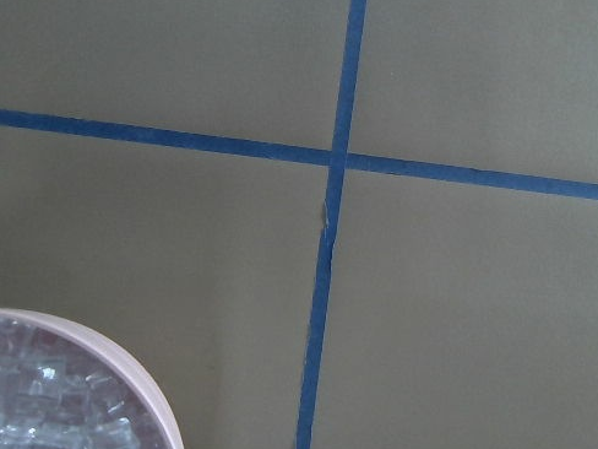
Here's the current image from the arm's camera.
**Question:** Work out how far point (177, 14) is from the camera's viewpoint. (Unit: centimetres) Just the number.
**Answer:** 35.6

**Question:** Between point (163, 420) and point (102, 298), which is further from where the shot was taken?
**Answer:** point (102, 298)

**Question:** How far is point (322, 286) away from point (102, 298), in centimetres? Just the number.
**Answer:** 13.8

**Question:** Which is more close to camera, point (27, 431) or point (322, 286)?
**Answer:** point (27, 431)

**Question:** Estimate depth: point (295, 151). (Unit: centimetres) Just the number.
**Answer:** 35.8

**Question:** Camera distance of point (294, 302), in centimetres? Just the number.
**Answer:** 36.1

